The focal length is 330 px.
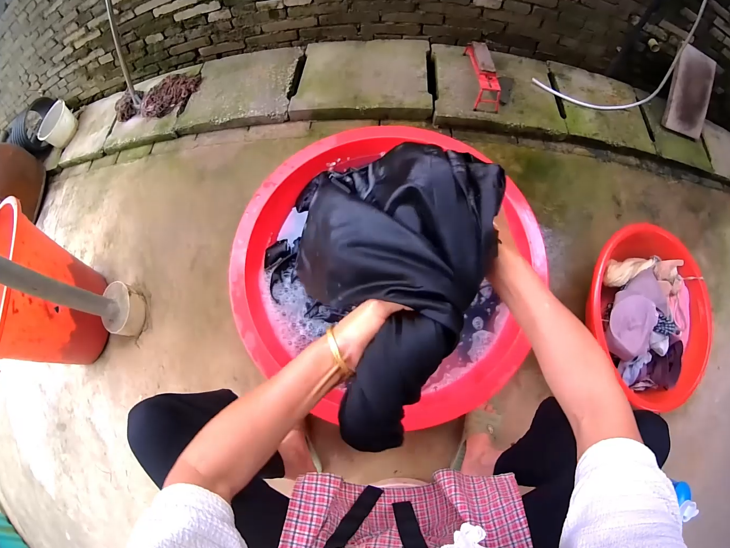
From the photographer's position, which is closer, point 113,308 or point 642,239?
point 642,239

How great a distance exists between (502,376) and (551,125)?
3.042ft

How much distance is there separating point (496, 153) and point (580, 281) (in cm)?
50.4

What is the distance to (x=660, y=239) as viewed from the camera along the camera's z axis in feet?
2.267

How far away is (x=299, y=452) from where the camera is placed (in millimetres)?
639

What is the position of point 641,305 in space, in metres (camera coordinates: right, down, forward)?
(0.701, 0.093, 0.618)

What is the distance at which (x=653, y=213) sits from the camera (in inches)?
35.25

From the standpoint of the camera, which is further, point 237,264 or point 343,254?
point 237,264

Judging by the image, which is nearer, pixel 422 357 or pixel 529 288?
pixel 422 357

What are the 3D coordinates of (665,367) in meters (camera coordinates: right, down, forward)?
(0.801, 0.274, 0.585)

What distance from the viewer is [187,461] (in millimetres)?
251

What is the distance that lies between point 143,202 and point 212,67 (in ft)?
2.163

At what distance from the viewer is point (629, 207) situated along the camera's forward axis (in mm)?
907

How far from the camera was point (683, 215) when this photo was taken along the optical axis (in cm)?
88.2

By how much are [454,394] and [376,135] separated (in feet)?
2.256

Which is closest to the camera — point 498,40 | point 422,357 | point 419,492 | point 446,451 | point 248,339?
point 422,357

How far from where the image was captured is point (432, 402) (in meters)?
0.678

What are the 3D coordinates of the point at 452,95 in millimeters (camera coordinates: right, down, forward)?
(287, -613, 980)

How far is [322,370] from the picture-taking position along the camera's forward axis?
32.1 centimetres

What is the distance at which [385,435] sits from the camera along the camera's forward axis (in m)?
0.352

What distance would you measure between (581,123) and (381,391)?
125.4 cm

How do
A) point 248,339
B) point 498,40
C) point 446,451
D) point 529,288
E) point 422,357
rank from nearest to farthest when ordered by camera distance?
point 422,357, point 529,288, point 248,339, point 446,451, point 498,40

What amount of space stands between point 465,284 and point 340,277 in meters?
0.136
